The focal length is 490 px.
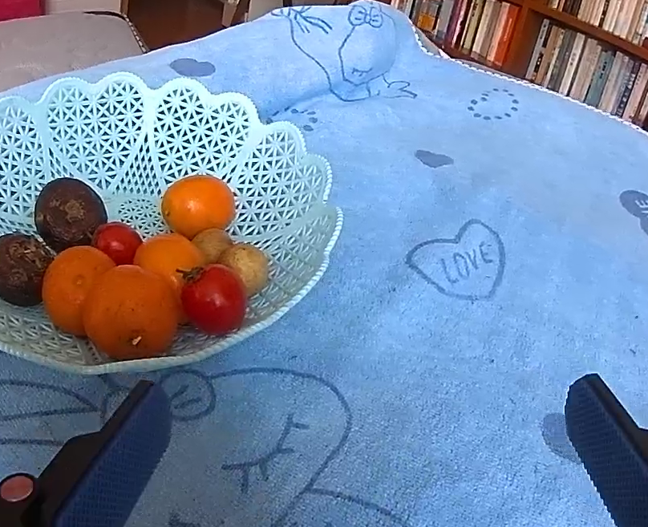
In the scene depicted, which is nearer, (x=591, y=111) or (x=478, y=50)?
(x=591, y=111)

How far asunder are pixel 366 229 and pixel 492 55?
147.8cm

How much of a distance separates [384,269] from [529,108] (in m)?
0.336

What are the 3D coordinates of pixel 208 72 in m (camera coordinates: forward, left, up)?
(0.349, 0.090, 0.143)

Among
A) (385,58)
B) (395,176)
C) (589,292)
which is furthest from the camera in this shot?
(385,58)

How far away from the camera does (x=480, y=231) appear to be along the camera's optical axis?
322mm

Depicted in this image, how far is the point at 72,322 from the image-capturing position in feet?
0.636

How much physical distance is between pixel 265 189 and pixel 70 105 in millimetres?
139

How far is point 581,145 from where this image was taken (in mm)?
457

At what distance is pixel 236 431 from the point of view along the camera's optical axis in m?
0.191

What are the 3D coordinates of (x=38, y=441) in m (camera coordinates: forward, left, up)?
(0.166, 0.116, -0.072)

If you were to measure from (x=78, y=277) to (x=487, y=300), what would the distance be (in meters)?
0.218

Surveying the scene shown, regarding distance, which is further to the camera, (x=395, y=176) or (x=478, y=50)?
(x=478, y=50)

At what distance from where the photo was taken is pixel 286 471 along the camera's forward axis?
183mm

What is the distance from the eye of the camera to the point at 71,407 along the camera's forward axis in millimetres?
181

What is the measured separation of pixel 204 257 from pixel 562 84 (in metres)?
1.419

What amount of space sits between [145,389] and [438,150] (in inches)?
14.00

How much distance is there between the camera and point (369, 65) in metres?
0.453

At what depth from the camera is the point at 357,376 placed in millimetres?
223

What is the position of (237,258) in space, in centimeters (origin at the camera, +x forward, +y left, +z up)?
(22.4, 3.9, 0.2)

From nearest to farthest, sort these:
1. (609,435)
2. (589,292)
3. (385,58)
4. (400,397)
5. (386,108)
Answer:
1. (609,435)
2. (400,397)
3. (589,292)
4. (386,108)
5. (385,58)

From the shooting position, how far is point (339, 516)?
170 mm

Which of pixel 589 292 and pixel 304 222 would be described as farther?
pixel 589 292
